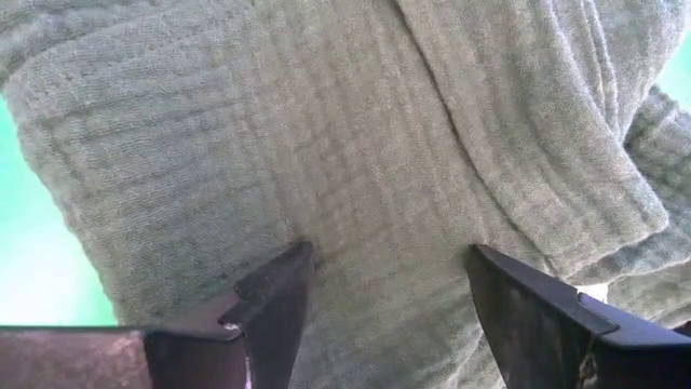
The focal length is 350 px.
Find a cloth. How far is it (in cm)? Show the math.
Pixel: (396, 130)
Edge pixels: (52, 193), (659, 193)
Apparent size = 659 − 52 = 607 px
Real size ≈ 16.1 cm
Distance = focal length × real size / apparent size = 350 × 16.1 / 607 = 9.3 cm
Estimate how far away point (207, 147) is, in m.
0.09
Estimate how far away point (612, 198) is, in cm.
9.8
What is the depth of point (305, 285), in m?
0.09
